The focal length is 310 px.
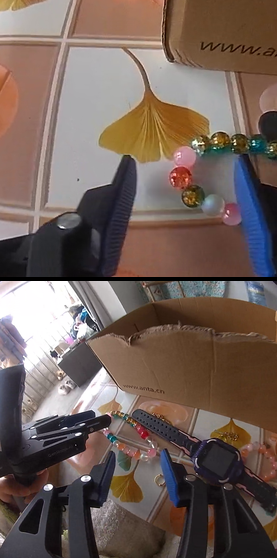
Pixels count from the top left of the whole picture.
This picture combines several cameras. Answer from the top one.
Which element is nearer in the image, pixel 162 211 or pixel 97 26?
pixel 162 211

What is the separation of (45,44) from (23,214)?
100mm

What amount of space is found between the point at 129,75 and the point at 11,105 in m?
0.067

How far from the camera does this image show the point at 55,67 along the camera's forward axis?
0.553 feet

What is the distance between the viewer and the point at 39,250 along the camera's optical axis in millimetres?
75

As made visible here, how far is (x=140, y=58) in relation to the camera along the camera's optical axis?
172 mm

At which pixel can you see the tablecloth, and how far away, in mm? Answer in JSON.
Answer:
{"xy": [23, 89], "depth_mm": 162}

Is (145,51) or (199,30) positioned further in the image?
(145,51)

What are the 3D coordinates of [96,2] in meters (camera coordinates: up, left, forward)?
(0.089, 0.030, 0.192)

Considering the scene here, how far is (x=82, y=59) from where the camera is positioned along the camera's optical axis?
171 millimetres

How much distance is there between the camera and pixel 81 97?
16.1 centimetres

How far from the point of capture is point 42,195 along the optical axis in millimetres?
138

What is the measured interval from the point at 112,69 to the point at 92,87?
1.6 cm

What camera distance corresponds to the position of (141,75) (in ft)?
0.549

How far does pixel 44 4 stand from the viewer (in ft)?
0.623

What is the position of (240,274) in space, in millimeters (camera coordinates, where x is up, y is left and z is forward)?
(-62, -42, 123)

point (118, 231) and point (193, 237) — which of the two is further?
point (193, 237)

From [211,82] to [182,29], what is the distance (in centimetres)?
3.8

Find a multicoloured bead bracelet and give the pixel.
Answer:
(239,142)
